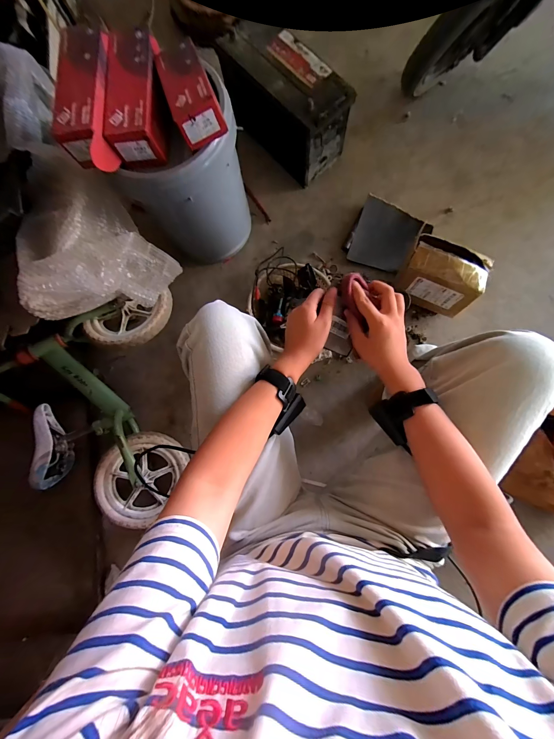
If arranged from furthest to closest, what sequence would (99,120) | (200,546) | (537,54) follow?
1. (537,54)
2. (99,120)
3. (200,546)

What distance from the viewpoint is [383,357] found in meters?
0.406

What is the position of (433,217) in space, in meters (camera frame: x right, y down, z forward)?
(0.497, -0.483, 0.908)

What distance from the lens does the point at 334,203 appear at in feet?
3.061

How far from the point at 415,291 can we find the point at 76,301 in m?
0.841

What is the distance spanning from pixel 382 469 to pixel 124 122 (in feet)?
2.510

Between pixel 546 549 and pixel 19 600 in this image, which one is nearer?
pixel 546 549

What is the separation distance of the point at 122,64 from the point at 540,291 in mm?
1161

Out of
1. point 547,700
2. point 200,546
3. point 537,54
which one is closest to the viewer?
point 547,700

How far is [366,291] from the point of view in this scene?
41.3 cm

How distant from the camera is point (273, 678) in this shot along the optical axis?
6.27 inches

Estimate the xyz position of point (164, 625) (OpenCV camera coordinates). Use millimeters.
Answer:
(-75, 170, 190)

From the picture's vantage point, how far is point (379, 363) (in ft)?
1.351

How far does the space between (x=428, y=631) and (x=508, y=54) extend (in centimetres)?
159.5

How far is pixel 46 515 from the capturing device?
1045 millimetres

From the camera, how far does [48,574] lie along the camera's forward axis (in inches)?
41.36

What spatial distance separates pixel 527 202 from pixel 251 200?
2.880 feet

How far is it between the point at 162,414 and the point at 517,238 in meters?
1.237

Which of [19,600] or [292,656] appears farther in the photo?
[19,600]

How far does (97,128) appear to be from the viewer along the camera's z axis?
0.515 metres

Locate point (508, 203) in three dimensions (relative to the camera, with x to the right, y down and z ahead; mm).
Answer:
(737, -526, 907)

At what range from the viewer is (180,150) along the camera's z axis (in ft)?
2.065

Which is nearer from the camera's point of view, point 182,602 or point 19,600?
point 182,602
